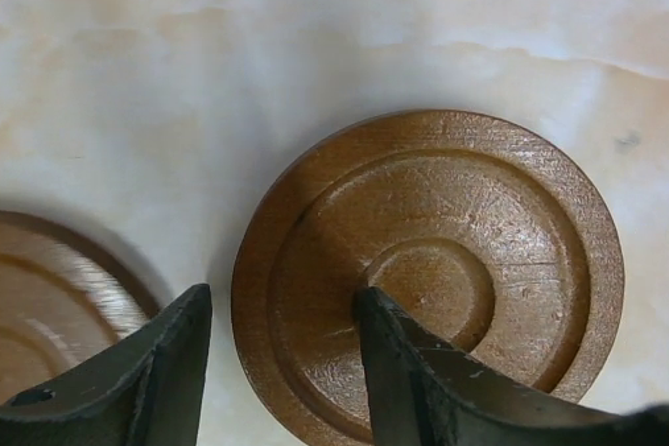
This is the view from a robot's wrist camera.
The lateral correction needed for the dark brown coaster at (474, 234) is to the right.
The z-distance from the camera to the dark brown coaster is 14 centimetres.
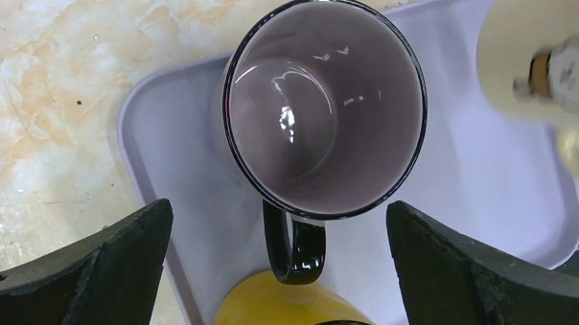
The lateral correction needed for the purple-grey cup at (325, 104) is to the right.
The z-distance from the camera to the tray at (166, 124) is 21 centimetres.
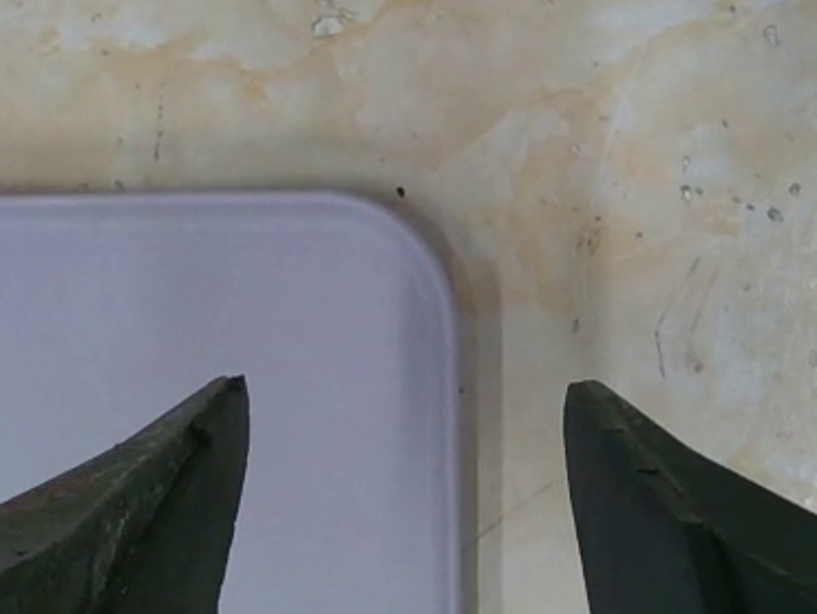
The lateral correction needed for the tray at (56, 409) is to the left.
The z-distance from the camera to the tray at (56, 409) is 25 centimetres.
